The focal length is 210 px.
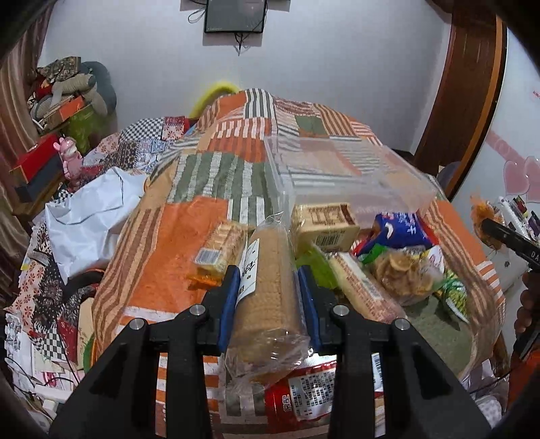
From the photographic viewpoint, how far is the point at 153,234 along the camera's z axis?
10.77 inches

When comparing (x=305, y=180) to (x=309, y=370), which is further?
(x=305, y=180)

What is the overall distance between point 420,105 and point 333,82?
1.105 m

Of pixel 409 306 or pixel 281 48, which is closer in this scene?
pixel 409 306

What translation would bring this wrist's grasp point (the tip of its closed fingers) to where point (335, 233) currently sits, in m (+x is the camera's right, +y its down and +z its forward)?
(0.069, -0.018, 0.084)

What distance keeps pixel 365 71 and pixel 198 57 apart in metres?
1.334

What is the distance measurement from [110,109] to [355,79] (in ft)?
6.383

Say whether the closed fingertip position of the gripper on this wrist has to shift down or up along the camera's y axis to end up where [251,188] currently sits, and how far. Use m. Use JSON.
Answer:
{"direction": "up", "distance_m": 0.082}

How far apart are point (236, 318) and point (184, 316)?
24 millimetres

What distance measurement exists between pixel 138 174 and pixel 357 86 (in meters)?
1.743

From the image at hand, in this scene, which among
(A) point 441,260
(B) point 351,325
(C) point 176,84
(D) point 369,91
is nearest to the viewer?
(B) point 351,325

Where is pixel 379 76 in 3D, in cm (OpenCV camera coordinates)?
(96.2, -125.1, 132.6)

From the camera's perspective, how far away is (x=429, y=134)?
1628 millimetres

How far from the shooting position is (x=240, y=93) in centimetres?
73.3

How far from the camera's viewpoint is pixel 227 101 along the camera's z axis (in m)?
0.718

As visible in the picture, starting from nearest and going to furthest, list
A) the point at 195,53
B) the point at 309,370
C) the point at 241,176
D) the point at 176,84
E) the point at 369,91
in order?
the point at 309,370 < the point at 241,176 < the point at 195,53 < the point at 176,84 < the point at 369,91

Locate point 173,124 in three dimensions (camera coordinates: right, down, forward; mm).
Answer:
(-457, -444, 831)

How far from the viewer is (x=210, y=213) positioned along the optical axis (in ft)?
0.937

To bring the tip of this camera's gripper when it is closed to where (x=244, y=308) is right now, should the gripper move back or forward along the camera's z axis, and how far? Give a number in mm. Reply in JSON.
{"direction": "back", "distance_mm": 43}

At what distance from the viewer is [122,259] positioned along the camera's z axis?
249 mm

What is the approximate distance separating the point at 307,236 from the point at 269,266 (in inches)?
4.22

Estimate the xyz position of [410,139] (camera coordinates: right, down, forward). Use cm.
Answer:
(162.6, -91.2, 188.3)

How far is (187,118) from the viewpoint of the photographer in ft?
2.805

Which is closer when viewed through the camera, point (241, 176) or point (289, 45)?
point (241, 176)

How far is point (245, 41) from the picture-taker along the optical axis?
1.035 meters

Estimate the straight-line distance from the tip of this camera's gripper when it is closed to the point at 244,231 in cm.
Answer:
12.6

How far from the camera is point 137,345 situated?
2.01 inches
